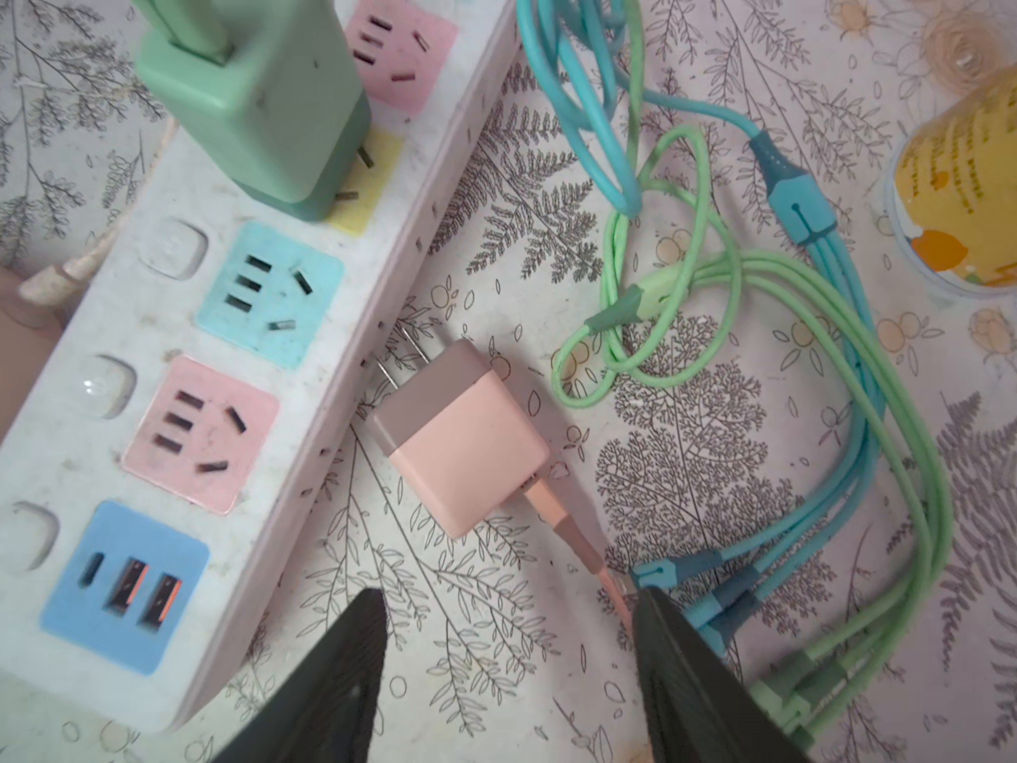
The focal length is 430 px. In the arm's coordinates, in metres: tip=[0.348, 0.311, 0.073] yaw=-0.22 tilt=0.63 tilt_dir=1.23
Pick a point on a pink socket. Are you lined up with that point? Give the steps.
Pink socket: at (204, 427)
Spot straight below the gripper: (489, 551)
Offset right in the image ≈ -0.083 m
Offset up in the image ≈ 0.039 m
Image right, in the arm's axes = (cos(yaw), sin(yaw)) = (cos(-0.22), sin(-0.22)) = (0.976, -0.218)
Image up, in the arm's axes = (-sin(yaw), cos(yaw)) = (0.218, 0.976)
Move = offset right · image right + offset up · image up = -0.083 · (0.976, -0.218) + 0.039 · (0.218, 0.976) = (-0.073, 0.056) m
Goal = tip + move = (0.348, 0.311) + (-0.073, 0.056) = (0.275, 0.367) m
Length of the move = √((-0.073)² + 0.056²) = 0.092 m
Lined up (within 0.02 m)? 0.092 ≥ 0.02, so no
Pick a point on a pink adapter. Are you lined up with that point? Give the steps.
Pink adapter: at (459, 438)
Spot straight below the gripper: (489, 551)
Offset right in the image ≈ -0.011 m
Offset up in the image ≈ 0.036 m
Image right, in the arm's axes = (cos(yaw), sin(yaw)) = (cos(-0.22), sin(-0.22)) = (0.976, -0.218)
Image up, in the arm's axes = (-sin(yaw), cos(yaw)) = (0.218, 0.976)
Move = offset right · image right + offset up · image up = -0.011 · (0.976, -0.218) + 0.036 · (0.218, 0.976) = (-0.003, 0.038) m
Goal = tip + move = (0.348, 0.311) + (-0.003, 0.038) = (0.345, 0.349) m
Length of the move = √((-0.003)² + 0.038²) = 0.038 m
Lined up (within 0.02 m)? 0.038 ≥ 0.02, so no
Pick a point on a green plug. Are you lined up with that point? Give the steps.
Green plug: at (246, 67)
Spot straight below the gripper: (489, 551)
Offset right in the image ≈ -0.054 m
Offset up in the image ≈ 0.105 m
Image right, in the arm's axes = (cos(yaw), sin(yaw)) = (cos(-0.22), sin(-0.22)) = (0.976, -0.218)
Image up, in the arm's axes = (-sin(yaw), cos(yaw)) = (0.218, 0.976)
Move = offset right · image right + offset up · image up = -0.054 · (0.976, -0.218) + 0.105 · (0.218, 0.976) = (-0.030, 0.114) m
Goal = tip + move = (0.348, 0.311) + (-0.030, 0.114) = (0.318, 0.425) m
Length of the move = √((-0.030)² + 0.114²) = 0.118 m
Lined up (within 0.02 m)? 0.118 ≥ 0.02, so no
